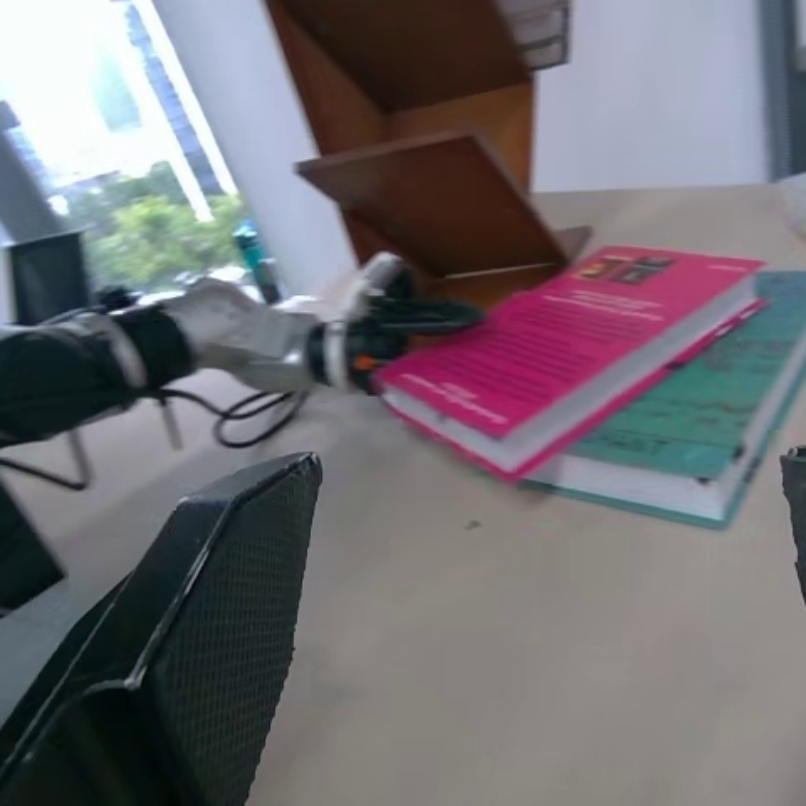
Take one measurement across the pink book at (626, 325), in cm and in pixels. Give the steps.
True size ≈ 24.2 cm
Edge pixels: (430, 434), (747, 260)
Size in pixels = √((747 − 430)² + (434 − 260)²) = 362 px
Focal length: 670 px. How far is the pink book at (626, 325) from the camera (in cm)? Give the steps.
Distance = focal length × true size / size in pixels = 670 × 24.2 / 362 = 44.8 cm
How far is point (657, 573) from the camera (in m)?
0.318
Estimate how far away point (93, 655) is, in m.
0.059
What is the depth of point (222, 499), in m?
0.078
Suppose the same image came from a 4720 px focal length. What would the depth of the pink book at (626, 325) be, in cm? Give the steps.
Distance = focal length × true size / size in pixels = 4720 × 24.2 / 362 = 315.5 cm
